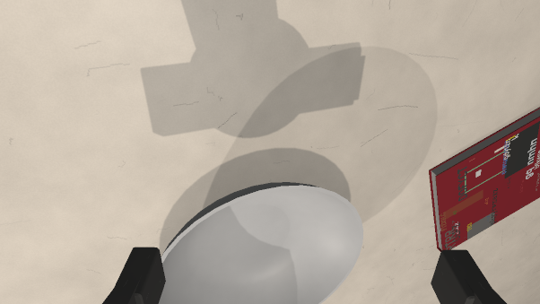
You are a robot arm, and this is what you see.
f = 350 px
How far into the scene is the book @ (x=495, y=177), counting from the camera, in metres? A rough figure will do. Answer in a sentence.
The book @ (x=495, y=177) lies at roughly 0.36 m from the camera.
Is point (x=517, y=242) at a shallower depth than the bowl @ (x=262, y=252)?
no
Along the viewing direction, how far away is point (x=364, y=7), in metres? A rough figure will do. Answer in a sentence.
The camera sees point (x=364, y=7) at a depth of 0.22 m.
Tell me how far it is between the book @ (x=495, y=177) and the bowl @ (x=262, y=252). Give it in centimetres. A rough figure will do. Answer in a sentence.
The Euclidean distance from the book @ (x=495, y=177) to the bowl @ (x=262, y=252) measures 25 cm.
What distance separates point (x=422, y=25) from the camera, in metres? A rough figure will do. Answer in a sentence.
Relative to the camera, point (x=422, y=25) sits at a depth of 0.25 m.
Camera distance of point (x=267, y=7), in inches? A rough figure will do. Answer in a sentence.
The distance between the lens and point (x=267, y=7) is 8 in.
